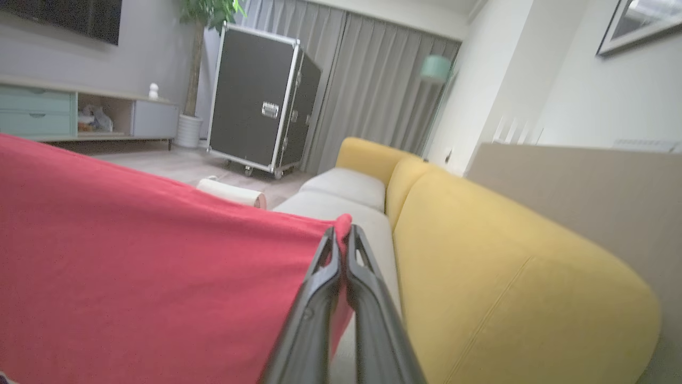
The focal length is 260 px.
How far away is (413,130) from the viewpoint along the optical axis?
3.255 metres

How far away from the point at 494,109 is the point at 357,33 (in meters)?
2.353

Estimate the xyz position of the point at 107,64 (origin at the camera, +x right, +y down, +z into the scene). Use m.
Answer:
(-1.959, -1.242, 2.110)

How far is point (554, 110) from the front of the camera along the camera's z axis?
1303mm

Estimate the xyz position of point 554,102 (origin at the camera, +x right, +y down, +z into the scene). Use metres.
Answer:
(1.097, -0.569, 1.313)

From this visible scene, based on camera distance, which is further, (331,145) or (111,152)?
(331,145)

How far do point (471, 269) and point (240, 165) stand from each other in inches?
111.74

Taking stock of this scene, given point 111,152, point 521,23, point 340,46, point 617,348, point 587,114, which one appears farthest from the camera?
point 340,46

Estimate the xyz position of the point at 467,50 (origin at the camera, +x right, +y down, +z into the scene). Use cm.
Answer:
(124.2, -160.4, 255.1)

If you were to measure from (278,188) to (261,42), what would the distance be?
1258 mm

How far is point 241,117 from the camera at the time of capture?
95.53 inches

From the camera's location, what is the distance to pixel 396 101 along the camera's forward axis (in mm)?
3200

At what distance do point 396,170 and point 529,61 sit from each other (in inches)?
44.98

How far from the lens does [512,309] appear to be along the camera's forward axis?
1.294ft

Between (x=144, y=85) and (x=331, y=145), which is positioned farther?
(x=331, y=145)

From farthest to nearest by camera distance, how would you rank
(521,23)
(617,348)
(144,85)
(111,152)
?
(144,85), (111,152), (521,23), (617,348)

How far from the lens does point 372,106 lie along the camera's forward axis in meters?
3.254

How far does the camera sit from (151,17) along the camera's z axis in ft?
7.715

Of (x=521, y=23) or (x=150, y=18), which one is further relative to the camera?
(x=150, y=18)

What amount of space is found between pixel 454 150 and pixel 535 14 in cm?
85.8

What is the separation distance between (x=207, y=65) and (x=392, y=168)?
2.590 meters

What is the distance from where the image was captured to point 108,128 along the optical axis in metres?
2.139

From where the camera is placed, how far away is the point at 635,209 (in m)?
0.512
